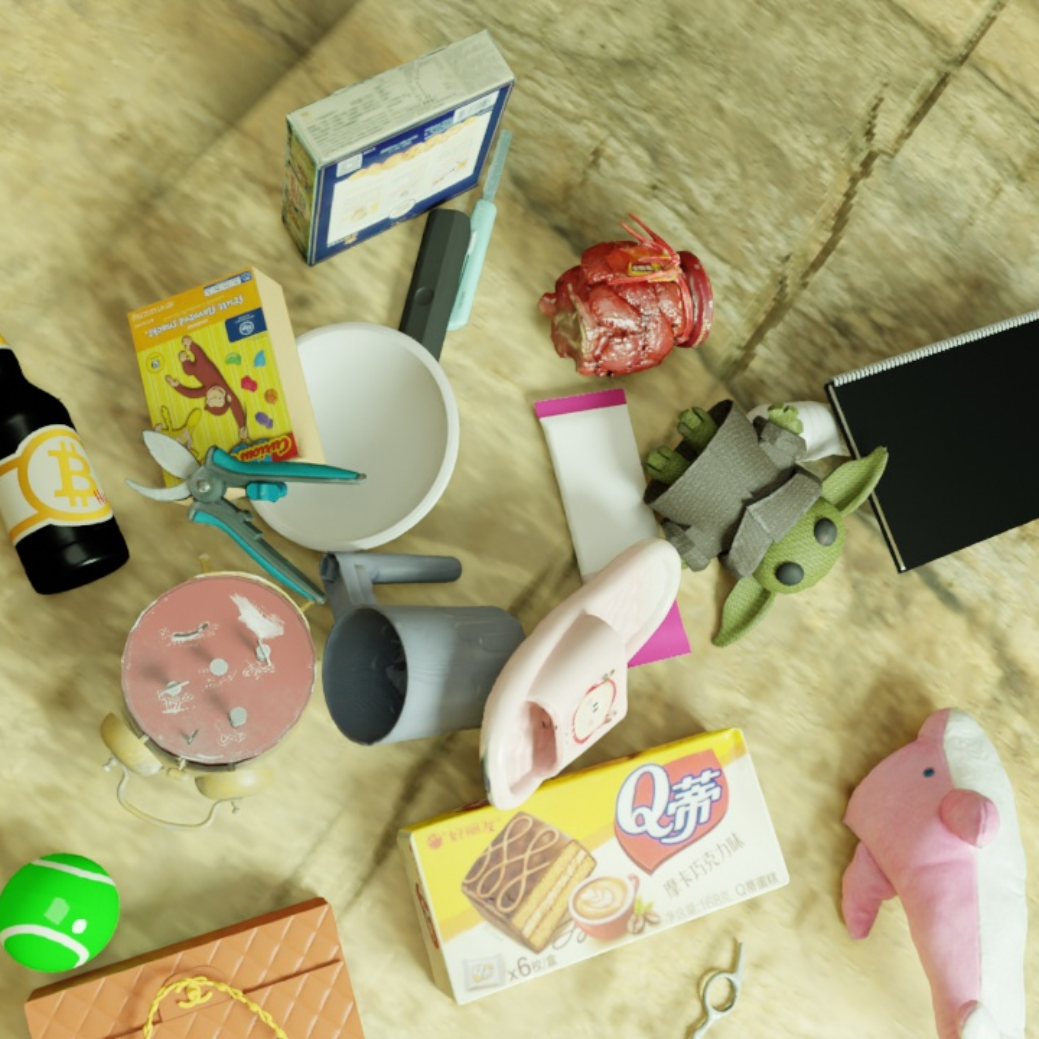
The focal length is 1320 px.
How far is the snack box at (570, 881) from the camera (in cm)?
85.3
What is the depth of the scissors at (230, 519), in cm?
79.3
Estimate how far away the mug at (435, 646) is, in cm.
82.5
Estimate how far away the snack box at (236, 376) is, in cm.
83.3
